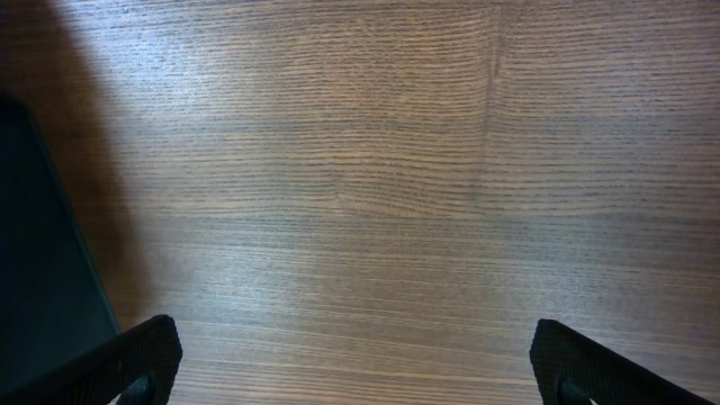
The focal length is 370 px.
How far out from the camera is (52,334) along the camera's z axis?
206mm

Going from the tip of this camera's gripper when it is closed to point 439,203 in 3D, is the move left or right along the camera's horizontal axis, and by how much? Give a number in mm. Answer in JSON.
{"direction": "right", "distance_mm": 45}

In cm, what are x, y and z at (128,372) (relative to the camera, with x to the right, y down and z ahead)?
(-4.7, 3.5, 7.4)

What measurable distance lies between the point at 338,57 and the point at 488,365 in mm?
211

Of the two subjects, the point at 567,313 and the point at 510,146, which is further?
the point at 567,313

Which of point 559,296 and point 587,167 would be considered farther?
point 559,296

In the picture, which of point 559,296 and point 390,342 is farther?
point 390,342

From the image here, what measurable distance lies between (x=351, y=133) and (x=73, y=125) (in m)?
0.16

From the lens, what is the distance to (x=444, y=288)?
22.0 centimetres

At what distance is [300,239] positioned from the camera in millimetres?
219

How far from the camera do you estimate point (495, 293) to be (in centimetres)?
21.6

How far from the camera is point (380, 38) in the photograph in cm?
17.1

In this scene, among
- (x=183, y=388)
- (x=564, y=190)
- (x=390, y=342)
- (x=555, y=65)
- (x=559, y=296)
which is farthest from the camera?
(x=183, y=388)

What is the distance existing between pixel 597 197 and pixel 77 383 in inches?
8.46

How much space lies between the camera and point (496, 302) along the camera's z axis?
0.22m

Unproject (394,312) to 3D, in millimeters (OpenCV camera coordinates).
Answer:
(24, 70, 232)

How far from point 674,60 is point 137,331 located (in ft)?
0.73

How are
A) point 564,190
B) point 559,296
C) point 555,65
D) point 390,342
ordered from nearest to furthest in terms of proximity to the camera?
1. point 555,65
2. point 564,190
3. point 559,296
4. point 390,342

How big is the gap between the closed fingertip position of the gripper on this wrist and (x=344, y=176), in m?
0.12

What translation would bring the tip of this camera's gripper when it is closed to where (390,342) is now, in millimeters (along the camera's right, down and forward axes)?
(23, 59, 147)

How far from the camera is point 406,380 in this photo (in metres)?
0.25

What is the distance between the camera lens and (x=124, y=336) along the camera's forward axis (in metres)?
0.08

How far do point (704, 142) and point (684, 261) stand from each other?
66 mm

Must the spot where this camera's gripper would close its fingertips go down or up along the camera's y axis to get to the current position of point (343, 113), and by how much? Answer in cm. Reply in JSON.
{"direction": "up", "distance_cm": 8.0}

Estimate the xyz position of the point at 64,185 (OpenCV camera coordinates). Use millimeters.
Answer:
(-183, -10, 227)

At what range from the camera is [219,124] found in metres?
0.20
